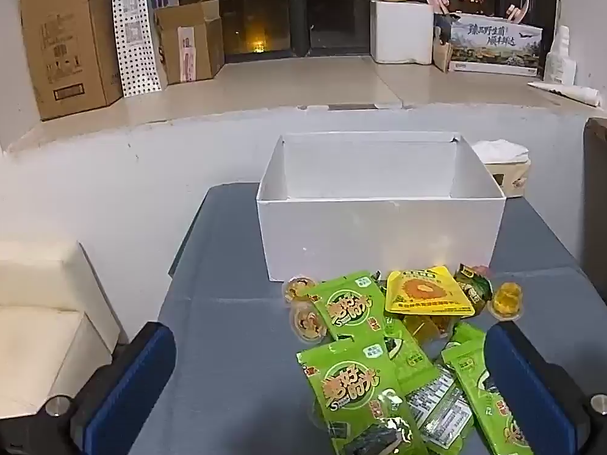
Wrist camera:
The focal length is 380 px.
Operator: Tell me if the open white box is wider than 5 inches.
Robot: Yes
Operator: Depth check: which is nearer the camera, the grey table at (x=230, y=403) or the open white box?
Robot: grey table
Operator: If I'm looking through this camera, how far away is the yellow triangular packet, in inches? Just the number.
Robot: 14.8
